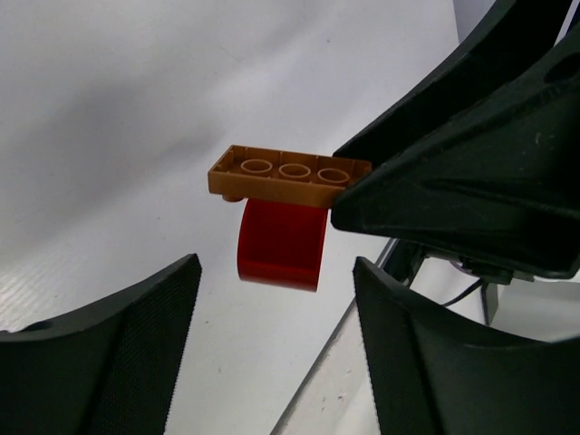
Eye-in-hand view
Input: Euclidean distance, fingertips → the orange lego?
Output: It's 3.9 centimetres.
